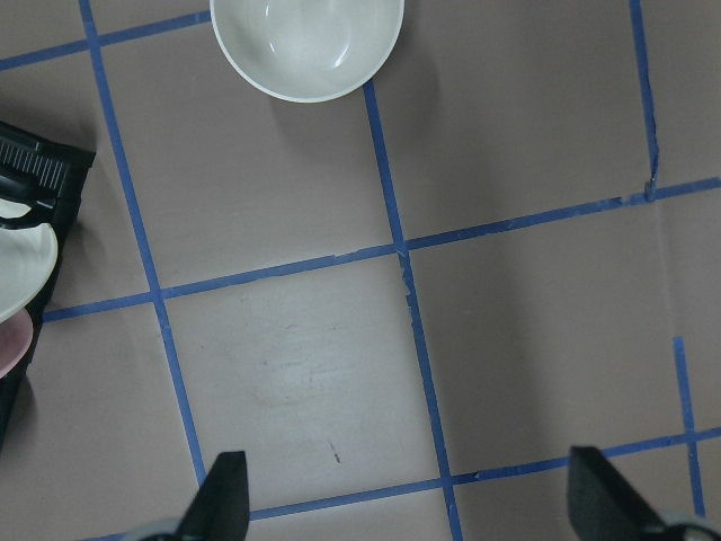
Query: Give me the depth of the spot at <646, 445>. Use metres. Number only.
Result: 0.510
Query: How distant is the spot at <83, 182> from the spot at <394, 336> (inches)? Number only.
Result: 12.9
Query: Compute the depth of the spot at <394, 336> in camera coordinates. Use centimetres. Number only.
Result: 50.3
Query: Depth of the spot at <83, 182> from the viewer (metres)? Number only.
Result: 0.488
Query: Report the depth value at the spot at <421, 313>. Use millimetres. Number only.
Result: 500
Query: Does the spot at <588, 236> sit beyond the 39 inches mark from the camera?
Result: no
